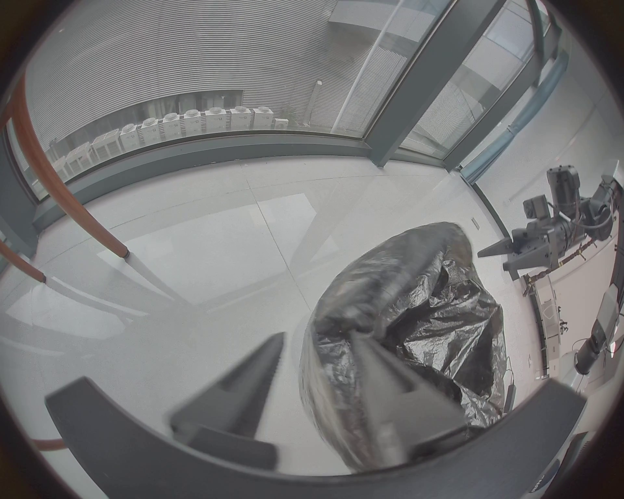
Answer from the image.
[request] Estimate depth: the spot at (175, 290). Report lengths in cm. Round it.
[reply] roughly 26cm
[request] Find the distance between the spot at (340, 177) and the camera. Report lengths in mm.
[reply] roughly 607mm
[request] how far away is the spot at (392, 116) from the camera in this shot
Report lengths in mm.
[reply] roughly 591mm
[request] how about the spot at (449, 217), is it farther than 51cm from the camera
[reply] yes
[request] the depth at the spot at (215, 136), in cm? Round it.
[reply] roughly 41cm
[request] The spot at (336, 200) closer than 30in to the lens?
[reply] yes
